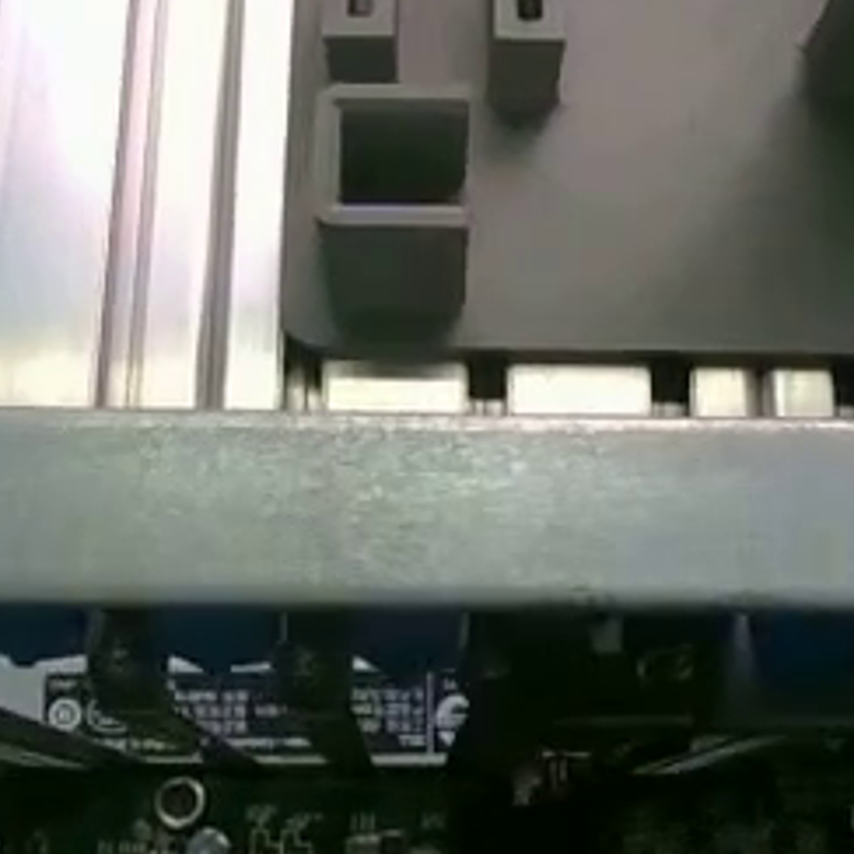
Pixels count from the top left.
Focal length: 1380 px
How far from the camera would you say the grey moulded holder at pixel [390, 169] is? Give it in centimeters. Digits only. 28.6
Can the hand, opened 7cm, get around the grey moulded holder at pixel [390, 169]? Yes.
